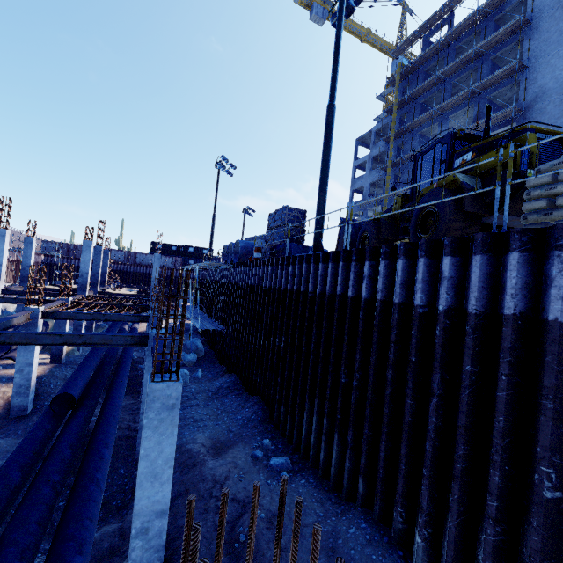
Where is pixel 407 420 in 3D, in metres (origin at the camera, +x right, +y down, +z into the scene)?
(2.36, 2.59, 5.26)

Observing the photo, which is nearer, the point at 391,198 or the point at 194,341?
the point at 194,341

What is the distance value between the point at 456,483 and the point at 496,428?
117cm

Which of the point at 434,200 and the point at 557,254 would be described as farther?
the point at 434,200

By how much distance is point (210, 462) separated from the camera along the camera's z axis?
26.8ft

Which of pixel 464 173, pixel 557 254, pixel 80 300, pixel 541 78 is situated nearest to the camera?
pixel 557 254

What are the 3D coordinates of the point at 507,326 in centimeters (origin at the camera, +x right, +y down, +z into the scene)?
(318, 64, 397)

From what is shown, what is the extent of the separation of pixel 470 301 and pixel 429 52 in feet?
140

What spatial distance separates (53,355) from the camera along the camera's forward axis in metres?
16.7

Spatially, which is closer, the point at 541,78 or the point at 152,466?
the point at 152,466

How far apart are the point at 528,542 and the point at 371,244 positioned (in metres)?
8.96

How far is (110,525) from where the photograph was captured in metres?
7.30

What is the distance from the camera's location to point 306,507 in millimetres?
6328

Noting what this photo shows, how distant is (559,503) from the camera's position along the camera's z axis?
3.38 m

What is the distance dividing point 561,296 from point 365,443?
15.1 feet

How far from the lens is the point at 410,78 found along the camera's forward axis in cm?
3731

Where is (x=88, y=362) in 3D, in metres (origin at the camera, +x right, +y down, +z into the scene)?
(-8.45, 3.56, 12.32)

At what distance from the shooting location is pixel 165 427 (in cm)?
534

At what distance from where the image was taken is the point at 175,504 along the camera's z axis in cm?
715

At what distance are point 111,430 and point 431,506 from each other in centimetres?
868

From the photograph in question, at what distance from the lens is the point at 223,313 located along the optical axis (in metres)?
18.8

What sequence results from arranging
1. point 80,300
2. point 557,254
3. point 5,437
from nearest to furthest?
point 557,254
point 5,437
point 80,300

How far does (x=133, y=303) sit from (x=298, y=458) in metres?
16.5
